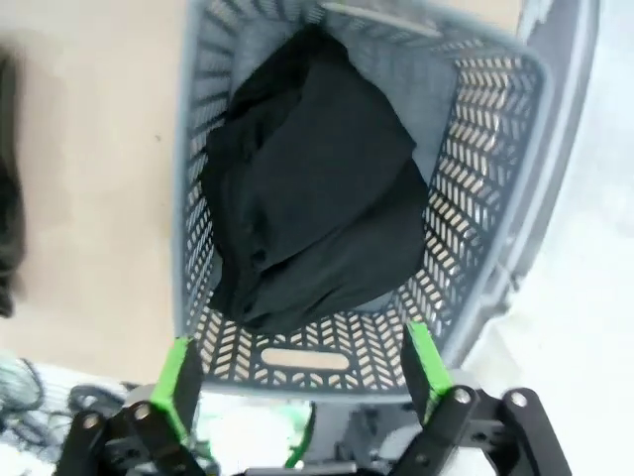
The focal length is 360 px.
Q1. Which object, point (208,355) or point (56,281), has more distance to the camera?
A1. point (56,281)

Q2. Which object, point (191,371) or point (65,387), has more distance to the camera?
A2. point (65,387)

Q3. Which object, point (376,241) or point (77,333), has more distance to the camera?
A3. point (77,333)

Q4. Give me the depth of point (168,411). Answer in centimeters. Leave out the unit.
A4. 9.5

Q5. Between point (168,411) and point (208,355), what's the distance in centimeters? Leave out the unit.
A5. 21.7

